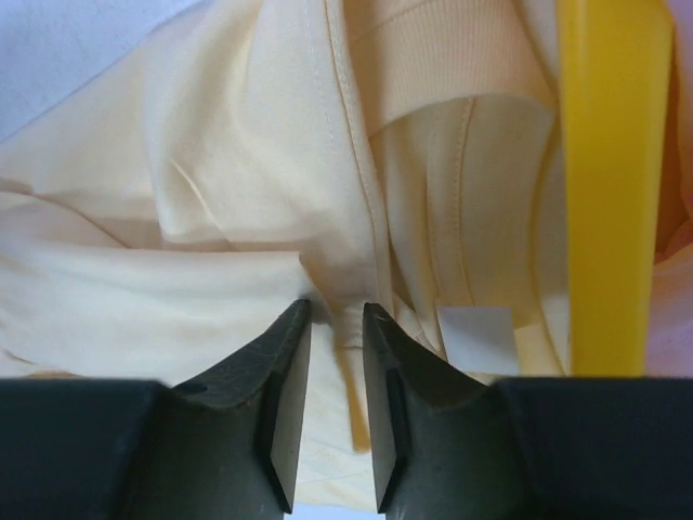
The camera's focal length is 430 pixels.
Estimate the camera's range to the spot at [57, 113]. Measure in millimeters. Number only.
163

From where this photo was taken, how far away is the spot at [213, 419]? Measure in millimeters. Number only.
44

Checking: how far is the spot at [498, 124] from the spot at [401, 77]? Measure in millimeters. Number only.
30

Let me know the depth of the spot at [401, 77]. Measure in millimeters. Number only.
114

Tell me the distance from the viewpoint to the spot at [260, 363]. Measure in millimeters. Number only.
89

